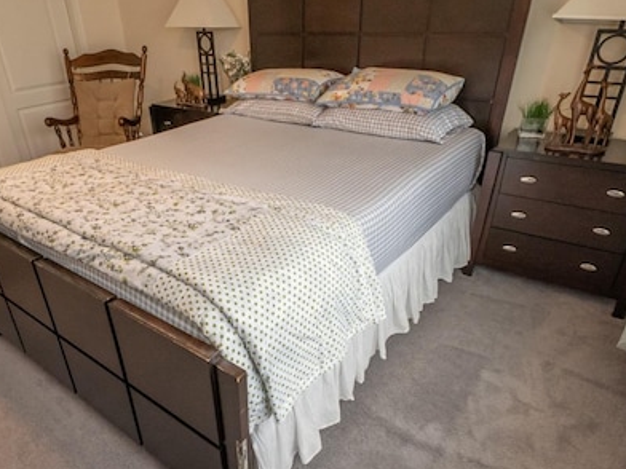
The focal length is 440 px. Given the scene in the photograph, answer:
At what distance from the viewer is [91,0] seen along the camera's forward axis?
3.49 meters

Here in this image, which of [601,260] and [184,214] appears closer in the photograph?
[184,214]

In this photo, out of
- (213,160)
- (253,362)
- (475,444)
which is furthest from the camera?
(213,160)

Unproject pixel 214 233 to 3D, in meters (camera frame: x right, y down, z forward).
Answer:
(-0.29, 0.00, 1.25)

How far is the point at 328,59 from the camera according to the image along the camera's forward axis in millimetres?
2812

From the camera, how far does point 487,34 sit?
2.37m

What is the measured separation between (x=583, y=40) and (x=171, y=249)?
7.19 feet

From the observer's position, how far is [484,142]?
2.48 meters

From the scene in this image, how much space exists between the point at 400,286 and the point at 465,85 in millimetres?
1263

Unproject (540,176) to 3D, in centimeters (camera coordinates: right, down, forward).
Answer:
(100, -25, 215)

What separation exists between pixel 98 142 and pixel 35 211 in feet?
6.53

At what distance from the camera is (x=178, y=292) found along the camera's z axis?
1027 mm

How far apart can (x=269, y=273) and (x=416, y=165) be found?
3.47ft

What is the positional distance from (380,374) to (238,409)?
0.99m

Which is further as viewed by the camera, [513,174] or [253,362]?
[513,174]

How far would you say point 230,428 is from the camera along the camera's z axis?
3.34 ft

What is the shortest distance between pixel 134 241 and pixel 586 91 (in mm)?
2259

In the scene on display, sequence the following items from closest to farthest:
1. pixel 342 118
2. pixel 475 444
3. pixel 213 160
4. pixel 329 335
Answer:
pixel 329 335
pixel 475 444
pixel 213 160
pixel 342 118

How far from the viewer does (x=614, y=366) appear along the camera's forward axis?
191cm

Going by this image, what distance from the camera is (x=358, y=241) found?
4.60 feet

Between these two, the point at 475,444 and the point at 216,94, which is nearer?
the point at 475,444

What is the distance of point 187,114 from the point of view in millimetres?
3147

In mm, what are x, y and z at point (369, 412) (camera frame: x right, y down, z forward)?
(200, 659, 1642)
